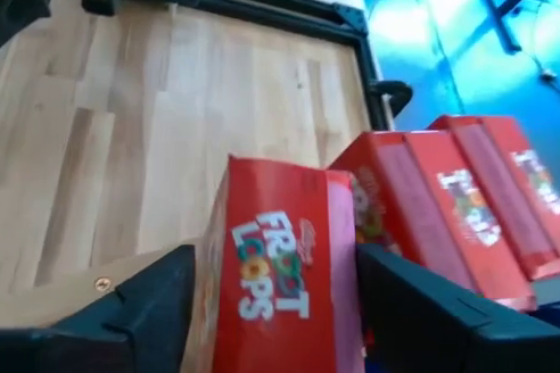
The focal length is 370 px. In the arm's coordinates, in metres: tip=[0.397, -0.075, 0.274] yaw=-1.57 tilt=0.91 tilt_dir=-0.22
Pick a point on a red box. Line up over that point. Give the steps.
Red box: pixel (545, 233)
Going straight down, the gripper lands at: (280, 256)
Gap right in the image ≈ 0.101 m
Gap up in the image ≈ 0.016 m
Image right, in the arm's axes = (cos(yaw), sin(yaw)) = (cos(-1.57), sin(-1.57)) = (0.001, -1.000)
Image up, in the arm's axes = (-sin(yaw), cos(yaw)) = (1.000, 0.001)
Move = gap right × image right + gap up × image up = 0.101 × (0.001, -1.000) + 0.016 × (1.000, 0.001) = (0.016, -0.101) m
Target = tip + move = (0.397, -0.075) + (0.016, -0.101) = (0.413, -0.176) m
Length of the move = √(0.016² + (-0.101)²) = 0.102 m
Lined up to begin with (within 0.02 m)? 0.102 ≥ 0.02, so no
